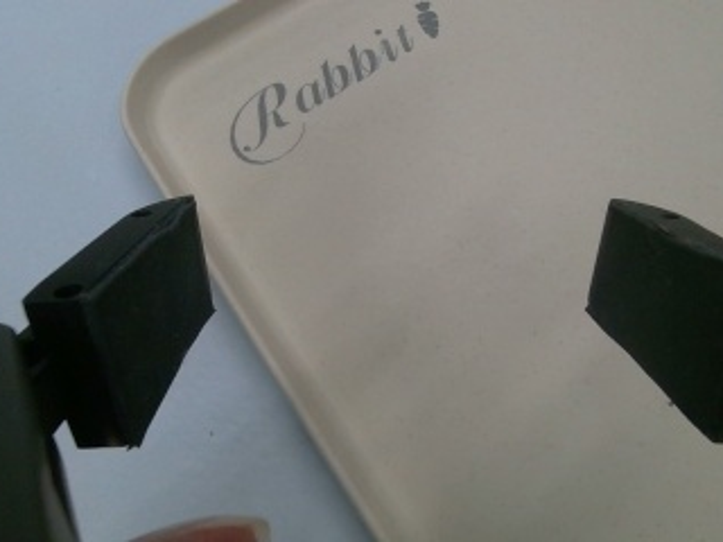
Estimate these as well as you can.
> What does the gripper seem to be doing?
Its open jaws are held over a beige tray, perhaps about to pick something up or just after letting go.
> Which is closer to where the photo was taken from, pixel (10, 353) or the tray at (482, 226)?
Pixel (10, 353), by the look of it.
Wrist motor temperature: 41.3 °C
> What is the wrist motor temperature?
41.3 °C
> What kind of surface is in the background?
It is a plain, pale bluish-white surface.
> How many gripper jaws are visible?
Two
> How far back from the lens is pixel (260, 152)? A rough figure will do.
The depth is 18 cm.
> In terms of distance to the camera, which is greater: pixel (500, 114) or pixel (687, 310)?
I'd go with pixel (500, 114).
